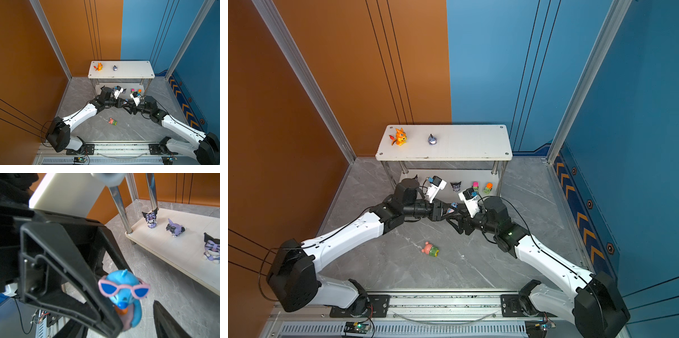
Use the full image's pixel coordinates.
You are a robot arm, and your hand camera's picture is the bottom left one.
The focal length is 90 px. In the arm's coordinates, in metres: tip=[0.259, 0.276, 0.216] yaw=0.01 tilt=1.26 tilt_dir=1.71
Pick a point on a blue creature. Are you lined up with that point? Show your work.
Blue creature: at (124, 297)
Going straight down, the gripper lands at: (120, 305)
Error right in the picture ≈ 0.019 m
Error up in the picture ≈ -0.009 m (measured in the arm's xy plane; from this camera angle, the point appears above the landing spot)
Picture right, in the arm's axes = (cos(yaw), sin(yaw)) = (cos(0.01), sin(0.01)) = (1.000, 0.010)
Picture up, in the arm's axes = (-sin(yaw), cos(yaw)) = (-0.010, 1.000)
Move = error right · picture right + error up · picture up = 0.019 · (1.000, 0.010) + (-0.009) · (-0.010, 1.000) = (0.019, -0.009) m
Target = tip + move = (0.259, 0.276) + (0.019, -0.009) = (0.278, 0.267) m
Length of the move = √(0.019² + (-0.009)²) = 0.021 m
Lined up (within 0.02 m)? 0.021 ≥ 0.02, so no
